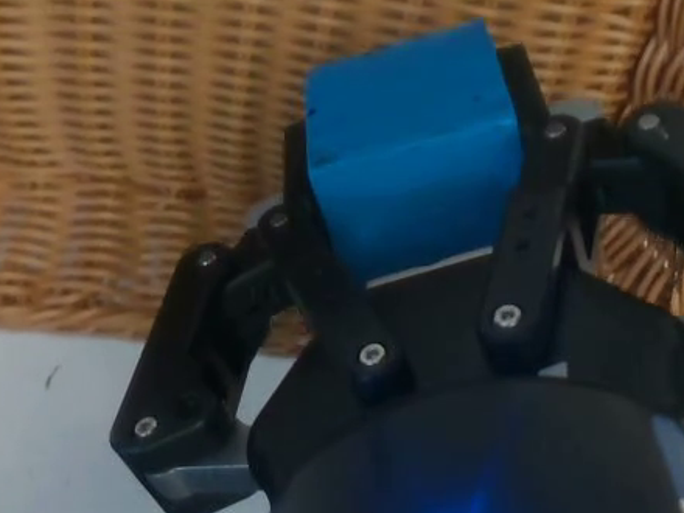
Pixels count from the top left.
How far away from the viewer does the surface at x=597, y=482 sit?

10.8 cm

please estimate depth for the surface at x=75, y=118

31.9 cm

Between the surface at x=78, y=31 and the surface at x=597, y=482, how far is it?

24.2 cm

